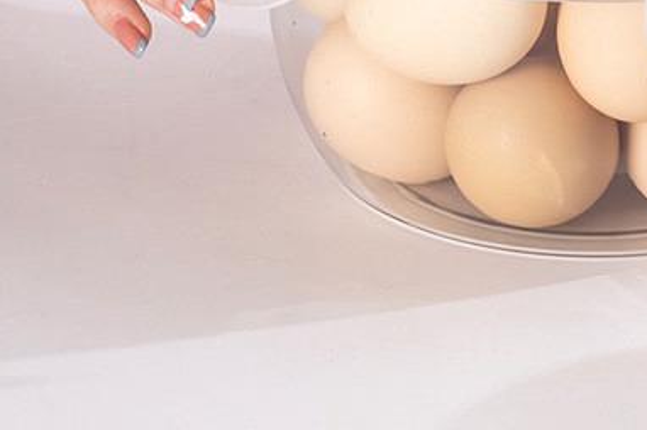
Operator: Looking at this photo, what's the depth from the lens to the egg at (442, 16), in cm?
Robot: The camera is 89.3cm from the egg at (442, 16).
